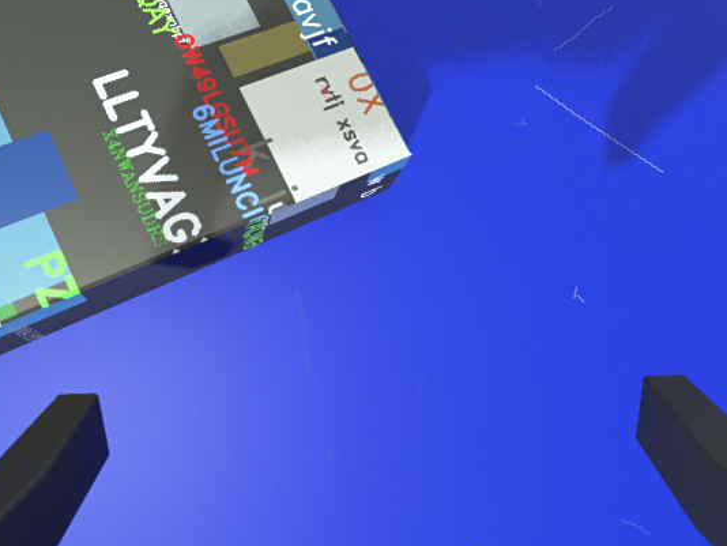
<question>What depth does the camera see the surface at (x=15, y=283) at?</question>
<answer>138 mm</answer>
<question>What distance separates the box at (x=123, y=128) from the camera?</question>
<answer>150 mm</answer>
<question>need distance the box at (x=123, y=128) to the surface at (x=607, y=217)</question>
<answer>131 mm</answer>
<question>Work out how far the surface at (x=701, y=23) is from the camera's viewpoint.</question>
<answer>220 mm</answer>
